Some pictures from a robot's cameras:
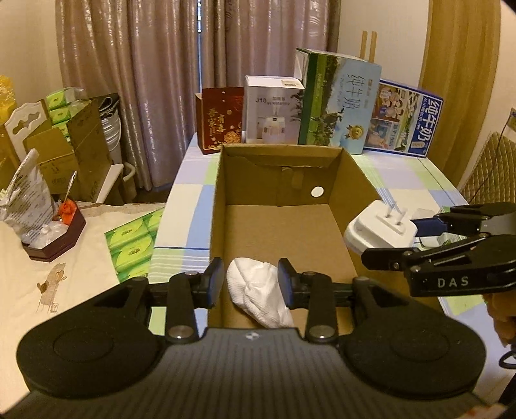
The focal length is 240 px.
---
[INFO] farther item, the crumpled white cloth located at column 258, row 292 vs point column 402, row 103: point column 402, row 103
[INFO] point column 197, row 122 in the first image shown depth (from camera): 57.8 cm
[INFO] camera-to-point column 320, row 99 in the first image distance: 53.1 cm
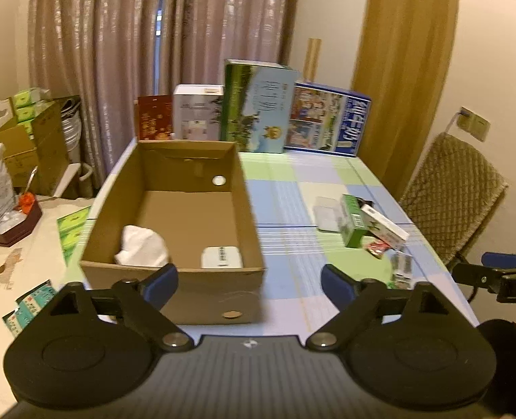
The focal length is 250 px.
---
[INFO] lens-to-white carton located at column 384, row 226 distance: 50.8 cm
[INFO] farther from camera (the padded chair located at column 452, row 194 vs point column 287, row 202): the padded chair located at column 452, row 194
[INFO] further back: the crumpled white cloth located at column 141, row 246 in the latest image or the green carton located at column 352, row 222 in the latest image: the green carton
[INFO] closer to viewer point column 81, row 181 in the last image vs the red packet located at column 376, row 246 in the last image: the red packet located at column 376, row 246 in the last image
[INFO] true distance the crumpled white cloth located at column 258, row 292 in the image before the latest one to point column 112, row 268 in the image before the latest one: 57.9 cm
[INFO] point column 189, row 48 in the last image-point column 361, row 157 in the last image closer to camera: point column 361, row 157 in the last image
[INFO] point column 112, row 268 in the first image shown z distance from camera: 62.5 cm
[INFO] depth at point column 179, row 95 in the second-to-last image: 134.5 cm
